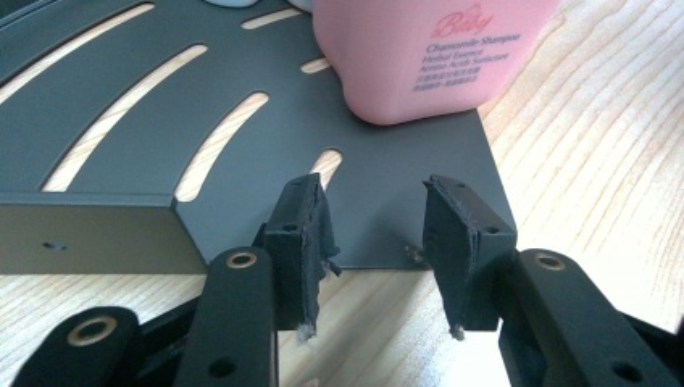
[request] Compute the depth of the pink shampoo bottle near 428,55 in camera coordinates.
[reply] 10.5 centimetres
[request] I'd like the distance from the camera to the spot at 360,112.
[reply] 12.8 centimetres
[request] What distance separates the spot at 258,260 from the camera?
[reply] 6.4 centimetres
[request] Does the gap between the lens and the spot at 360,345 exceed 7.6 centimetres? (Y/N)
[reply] Y
